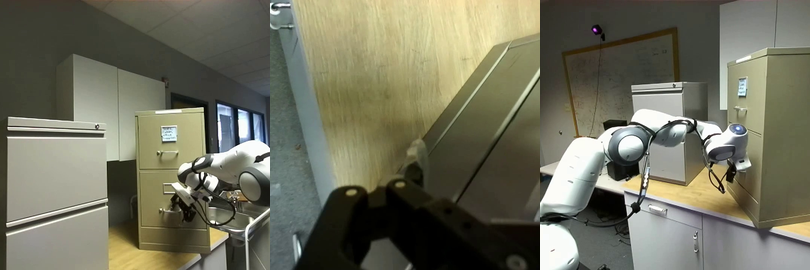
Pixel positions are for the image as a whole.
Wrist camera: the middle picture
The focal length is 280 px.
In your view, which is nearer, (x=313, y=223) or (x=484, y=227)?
(x=484, y=227)

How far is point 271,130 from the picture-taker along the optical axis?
1146mm

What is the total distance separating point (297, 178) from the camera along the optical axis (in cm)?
119.8

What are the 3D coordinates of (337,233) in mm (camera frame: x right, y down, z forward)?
(-20, 31, 89)

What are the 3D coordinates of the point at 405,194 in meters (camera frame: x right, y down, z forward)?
(0.001, 0.023, 0.109)

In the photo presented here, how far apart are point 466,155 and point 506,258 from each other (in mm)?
210

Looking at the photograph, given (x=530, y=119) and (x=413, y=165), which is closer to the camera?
(x=413, y=165)

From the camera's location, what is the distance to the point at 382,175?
360 millimetres

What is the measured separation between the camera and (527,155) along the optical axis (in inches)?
8.29

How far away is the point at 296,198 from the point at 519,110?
3.715ft

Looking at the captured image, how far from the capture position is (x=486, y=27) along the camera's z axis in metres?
0.407

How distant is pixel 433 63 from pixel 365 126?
12.6cm

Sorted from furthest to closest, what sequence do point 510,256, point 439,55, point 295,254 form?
point 295,254, point 439,55, point 510,256

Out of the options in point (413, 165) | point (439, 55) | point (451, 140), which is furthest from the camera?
point (439, 55)

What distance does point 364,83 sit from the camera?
1.108 ft

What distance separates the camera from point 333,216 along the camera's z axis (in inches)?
3.83

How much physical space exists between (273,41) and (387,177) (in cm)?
98.5

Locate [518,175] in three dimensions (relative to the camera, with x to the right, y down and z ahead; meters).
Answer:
(0.088, 0.032, 0.203)

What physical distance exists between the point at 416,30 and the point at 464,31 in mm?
79

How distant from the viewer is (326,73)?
12.54 inches

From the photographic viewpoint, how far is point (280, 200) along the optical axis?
118.3 cm

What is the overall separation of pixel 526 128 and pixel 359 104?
0.195 metres

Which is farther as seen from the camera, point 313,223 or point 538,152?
point 313,223
